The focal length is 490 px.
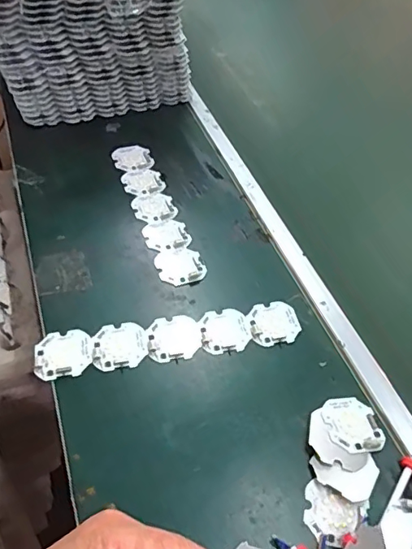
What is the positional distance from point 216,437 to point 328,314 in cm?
16.6

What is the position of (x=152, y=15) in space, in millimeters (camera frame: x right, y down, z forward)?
(-65, -316, 604)

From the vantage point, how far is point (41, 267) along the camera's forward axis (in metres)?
0.502

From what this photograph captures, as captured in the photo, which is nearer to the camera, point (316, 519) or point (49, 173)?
point (316, 519)

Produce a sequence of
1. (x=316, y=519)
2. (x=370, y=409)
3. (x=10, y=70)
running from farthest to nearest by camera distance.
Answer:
1. (x=10, y=70)
2. (x=370, y=409)
3. (x=316, y=519)

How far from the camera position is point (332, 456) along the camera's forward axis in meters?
0.377

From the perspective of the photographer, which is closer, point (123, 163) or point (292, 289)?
point (292, 289)

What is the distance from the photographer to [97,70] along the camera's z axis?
640 millimetres

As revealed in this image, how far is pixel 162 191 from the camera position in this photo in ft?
1.930

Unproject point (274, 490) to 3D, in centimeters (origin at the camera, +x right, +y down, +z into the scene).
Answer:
(5.1, 16.2, 36.7)

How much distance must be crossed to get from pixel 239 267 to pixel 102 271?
139mm

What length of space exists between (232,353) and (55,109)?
42.2cm

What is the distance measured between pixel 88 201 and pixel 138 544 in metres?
0.438

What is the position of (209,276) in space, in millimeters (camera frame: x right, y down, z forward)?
(4, 2, 504)

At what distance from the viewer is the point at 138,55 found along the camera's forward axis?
0.648m

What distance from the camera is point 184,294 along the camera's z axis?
0.488 metres

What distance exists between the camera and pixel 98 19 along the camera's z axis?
589 millimetres

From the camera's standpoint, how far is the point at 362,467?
0.374 m

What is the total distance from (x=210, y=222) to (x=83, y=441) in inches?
10.73

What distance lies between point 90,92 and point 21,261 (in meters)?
0.243

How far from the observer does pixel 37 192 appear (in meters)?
0.582

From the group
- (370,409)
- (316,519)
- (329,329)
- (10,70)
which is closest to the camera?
(316,519)

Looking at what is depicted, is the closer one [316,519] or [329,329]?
[316,519]
